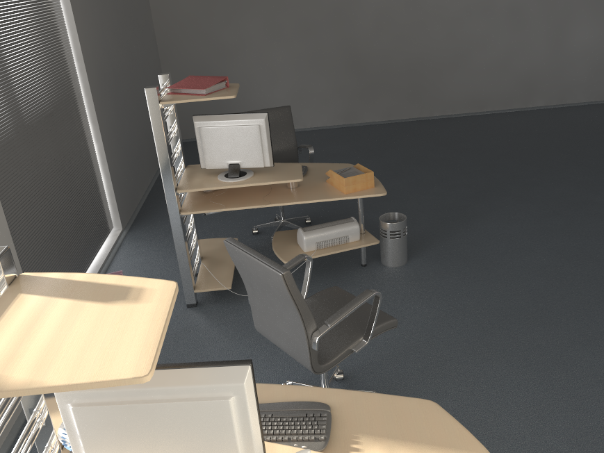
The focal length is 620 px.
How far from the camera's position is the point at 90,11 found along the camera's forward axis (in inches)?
214

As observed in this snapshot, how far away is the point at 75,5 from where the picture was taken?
5.08 meters

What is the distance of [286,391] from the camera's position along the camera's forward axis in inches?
92.1

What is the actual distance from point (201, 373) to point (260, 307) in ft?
4.77

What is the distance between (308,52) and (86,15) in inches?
137

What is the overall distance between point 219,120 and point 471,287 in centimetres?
209

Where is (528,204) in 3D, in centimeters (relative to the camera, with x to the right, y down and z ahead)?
(207, -20, 556)

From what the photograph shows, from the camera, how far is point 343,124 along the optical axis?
8.60 metres

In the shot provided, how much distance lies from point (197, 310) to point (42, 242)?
1126 mm

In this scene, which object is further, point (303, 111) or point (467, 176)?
point (303, 111)

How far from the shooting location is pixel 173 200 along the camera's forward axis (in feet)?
13.4

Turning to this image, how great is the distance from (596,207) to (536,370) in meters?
2.53

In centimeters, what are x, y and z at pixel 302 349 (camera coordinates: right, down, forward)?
(0, 56, 281)

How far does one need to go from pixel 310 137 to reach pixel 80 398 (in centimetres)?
687

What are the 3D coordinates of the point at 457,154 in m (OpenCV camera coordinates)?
(1.79, -0.83, 7.04)

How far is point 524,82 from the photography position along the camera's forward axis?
844cm

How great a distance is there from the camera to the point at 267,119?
4.07 metres

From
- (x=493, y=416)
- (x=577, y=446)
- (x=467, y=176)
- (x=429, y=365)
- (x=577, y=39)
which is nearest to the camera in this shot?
(x=577, y=446)

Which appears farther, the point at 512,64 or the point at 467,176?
the point at 512,64

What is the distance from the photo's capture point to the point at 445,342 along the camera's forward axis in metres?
3.76

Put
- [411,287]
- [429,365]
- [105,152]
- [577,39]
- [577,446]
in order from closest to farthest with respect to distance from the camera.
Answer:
1. [577,446]
2. [429,365]
3. [411,287]
4. [105,152]
5. [577,39]

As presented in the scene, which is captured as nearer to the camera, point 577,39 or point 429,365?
point 429,365

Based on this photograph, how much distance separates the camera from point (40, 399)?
1.86m
